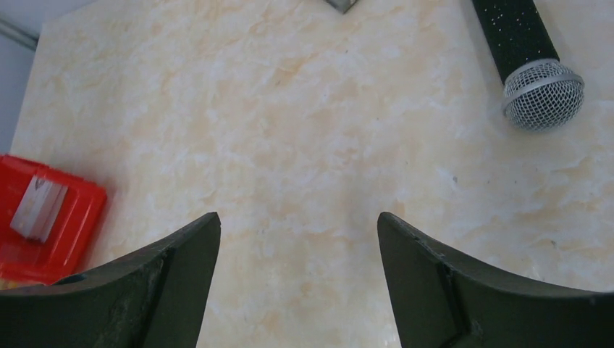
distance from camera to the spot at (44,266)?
14.7 inches
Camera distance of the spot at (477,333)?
2.6 inches
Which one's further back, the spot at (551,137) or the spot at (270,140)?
The spot at (270,140)
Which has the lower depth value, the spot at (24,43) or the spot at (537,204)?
The spot at (537,204)
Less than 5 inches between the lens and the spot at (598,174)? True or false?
False
